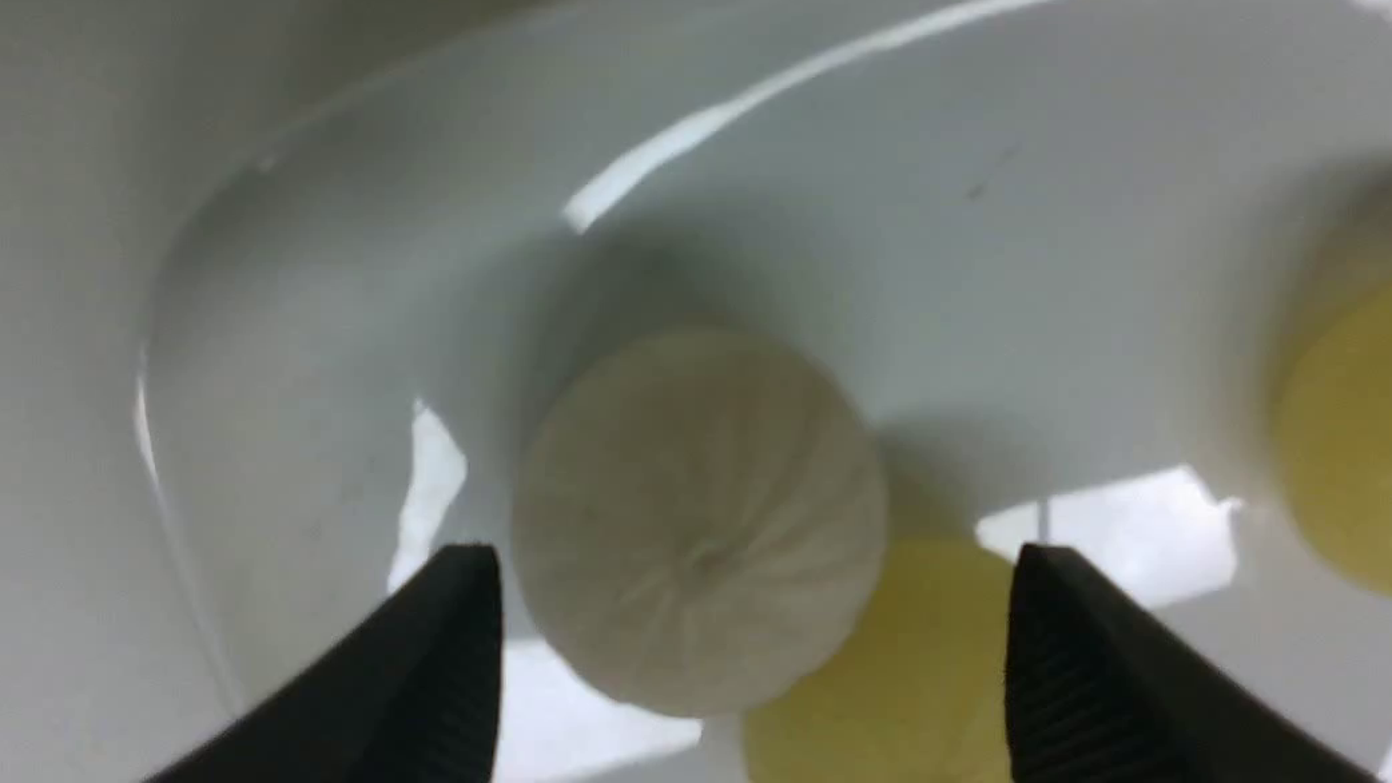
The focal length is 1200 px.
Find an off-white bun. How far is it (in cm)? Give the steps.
Position in the image: (702, 507)
Edge pixels: (557, 650), (841, 394)
Size in the image = sqrt((841 - 557)**2 + (650 - 394)**2) = 382 px
True size ~ 4.9 cm
Distance = focal length * true size / size in the image = 1200 * 4.9 / 382 = 15.4 cm
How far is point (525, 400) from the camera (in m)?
0.176
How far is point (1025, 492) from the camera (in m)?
0.205
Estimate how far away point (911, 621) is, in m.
0.174
